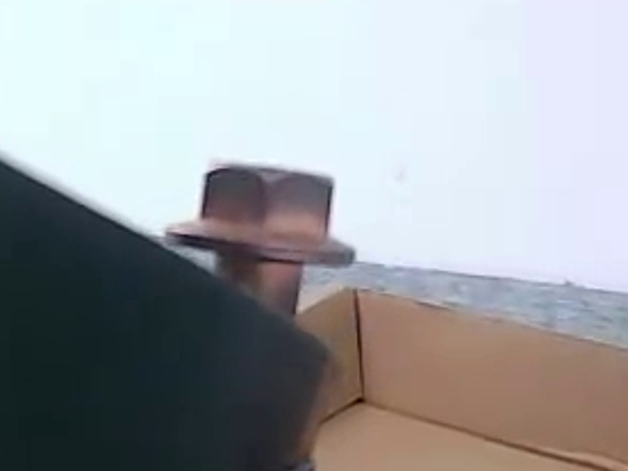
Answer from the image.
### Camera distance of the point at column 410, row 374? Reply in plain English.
It's roughly 314 mm from the lens.

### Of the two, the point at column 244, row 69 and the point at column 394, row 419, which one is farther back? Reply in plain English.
I think the point at column 244, row 69.

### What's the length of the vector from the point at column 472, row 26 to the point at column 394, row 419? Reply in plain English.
Looks like 174 mm.

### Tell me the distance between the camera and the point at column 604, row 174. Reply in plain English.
412 mm, roughly.

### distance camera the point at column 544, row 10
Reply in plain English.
Somewhere near 402 mm.

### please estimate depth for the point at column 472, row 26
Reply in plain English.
Looks like 414 mm.

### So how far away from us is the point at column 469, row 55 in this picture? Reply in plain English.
Around 418 mm.

